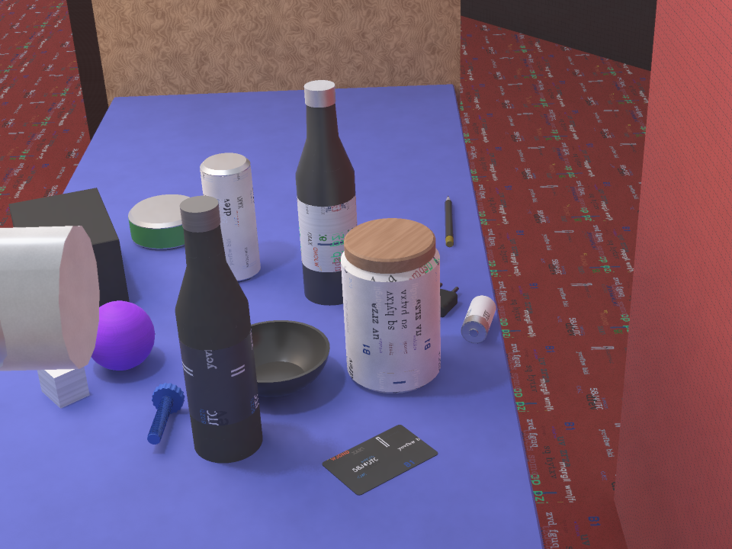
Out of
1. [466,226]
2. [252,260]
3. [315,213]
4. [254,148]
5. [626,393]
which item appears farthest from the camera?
[626,393]

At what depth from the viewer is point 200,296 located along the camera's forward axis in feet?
2.959

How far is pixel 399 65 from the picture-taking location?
1740 mm

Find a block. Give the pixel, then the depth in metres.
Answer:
(64,385), 1.046 metres

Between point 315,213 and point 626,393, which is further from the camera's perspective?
point 626,393

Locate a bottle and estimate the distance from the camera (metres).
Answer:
(324, 197), 1.132 metres

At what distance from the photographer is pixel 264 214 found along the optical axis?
138.7 cm

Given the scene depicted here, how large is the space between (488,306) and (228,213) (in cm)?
29.0

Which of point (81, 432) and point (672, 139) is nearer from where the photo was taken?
point (81, 432)

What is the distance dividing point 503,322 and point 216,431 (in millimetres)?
1856

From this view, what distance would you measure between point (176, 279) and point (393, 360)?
0.334 metres

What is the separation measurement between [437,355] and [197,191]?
1.697ft

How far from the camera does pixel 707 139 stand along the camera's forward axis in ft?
4.832

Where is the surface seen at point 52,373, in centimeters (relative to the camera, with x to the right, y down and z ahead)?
(-28.6, 9.0, 104.3)

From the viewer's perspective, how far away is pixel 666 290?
171.9 cm

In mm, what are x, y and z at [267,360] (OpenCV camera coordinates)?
(-95, 83, 1099)

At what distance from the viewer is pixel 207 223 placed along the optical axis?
0.880 m

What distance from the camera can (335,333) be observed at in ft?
3.759

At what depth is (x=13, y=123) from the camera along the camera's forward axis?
403.0 cm
